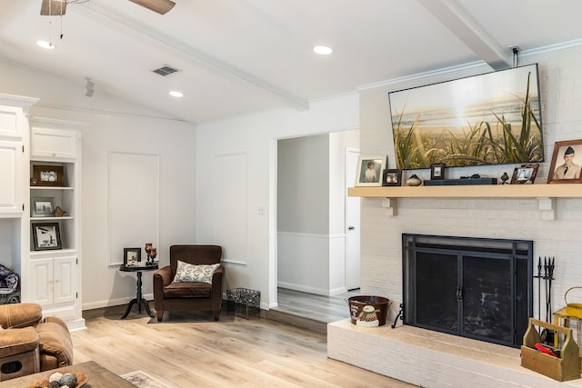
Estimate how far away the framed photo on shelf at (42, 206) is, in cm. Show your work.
Opposite edges: (32, 206), (54, 206)
Real span ≈ 24.9 cm
Span in pixels = 54 − 32 = 22 px
Focal length ≈ 480 px
Depth = focal length × real span ÷ span in pixels = 480 × 24.9 ÷ 22 = 543.3 cm
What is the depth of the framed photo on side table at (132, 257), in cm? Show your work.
Opposite edges: (132, 247), (132, 266)
Real span ≈ 23.6 cm
Span in pixels = 266 − 247 = 19 px
Depth = focal length × real span ÷ span in pixels = 480 × 23.6 ÷ 19 = 596.2 cm
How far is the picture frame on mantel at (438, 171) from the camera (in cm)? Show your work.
Opposite edges: (437, 163), (437, 180)
Real span ≈ 13.7 cm
Span in pixels = 180 − 163 = 17 px
Depth = focal length × real span ÷ span in pixels = 480 × 13.7 ÷ 17 = 386.8 cm
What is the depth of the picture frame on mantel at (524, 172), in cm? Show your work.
Opposite edges: (512, 173), (537, 173)
Real span ≈ 17.8 cm
Span in pixels = 537 − 512 = 25 px
Depth = focal length × real span ÷ span in pixels = 480 × 17.8 ÷ 25 = 341.8 cm
